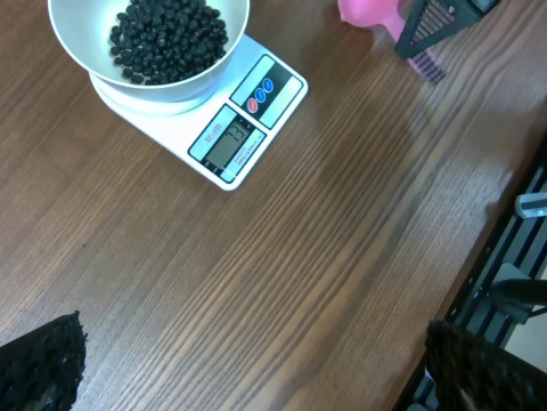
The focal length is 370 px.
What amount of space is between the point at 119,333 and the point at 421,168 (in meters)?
0.36

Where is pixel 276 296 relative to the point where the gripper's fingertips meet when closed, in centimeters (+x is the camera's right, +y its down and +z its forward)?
(0.6, 5.9, 28.4)

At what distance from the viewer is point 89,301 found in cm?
35.6

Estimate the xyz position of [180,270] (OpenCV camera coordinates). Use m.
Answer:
(-0.094, 0.065, 0.372)

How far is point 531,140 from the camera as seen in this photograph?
1.469ft

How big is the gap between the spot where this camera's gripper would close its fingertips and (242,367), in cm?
29.8

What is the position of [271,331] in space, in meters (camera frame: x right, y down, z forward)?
(-0.002, 0.127, 0.373)

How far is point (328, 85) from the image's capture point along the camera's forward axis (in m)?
0.43

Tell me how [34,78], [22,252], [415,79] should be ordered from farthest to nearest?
[415,79] → [34,78] → [22,252]

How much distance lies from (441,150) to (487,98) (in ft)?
0.30

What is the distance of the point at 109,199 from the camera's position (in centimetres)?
37.5

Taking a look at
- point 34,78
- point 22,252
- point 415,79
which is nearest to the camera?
point 22,252

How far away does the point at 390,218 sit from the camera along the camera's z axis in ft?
1.34

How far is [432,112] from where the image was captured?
0.44 m

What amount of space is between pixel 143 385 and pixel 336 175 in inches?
11.39

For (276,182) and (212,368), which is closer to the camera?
(212,368)

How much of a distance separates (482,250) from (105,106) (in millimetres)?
441

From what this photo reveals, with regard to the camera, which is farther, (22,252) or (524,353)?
(524,353)

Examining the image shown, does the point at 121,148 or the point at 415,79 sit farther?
the point at 415,79

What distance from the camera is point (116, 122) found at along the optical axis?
0.39 meters

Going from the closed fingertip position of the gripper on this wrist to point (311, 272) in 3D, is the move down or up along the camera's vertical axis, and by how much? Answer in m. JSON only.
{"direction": "down", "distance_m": 0.036}

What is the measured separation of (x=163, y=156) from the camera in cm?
38.8

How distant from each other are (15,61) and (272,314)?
0.38m

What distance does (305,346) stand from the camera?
0.37 m

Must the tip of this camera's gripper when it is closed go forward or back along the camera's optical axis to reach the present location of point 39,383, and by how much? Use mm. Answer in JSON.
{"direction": "back", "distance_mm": 18}

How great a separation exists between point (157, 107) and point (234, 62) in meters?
0.10

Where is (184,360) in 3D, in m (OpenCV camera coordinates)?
(-0.088, 0.151, 0.358)
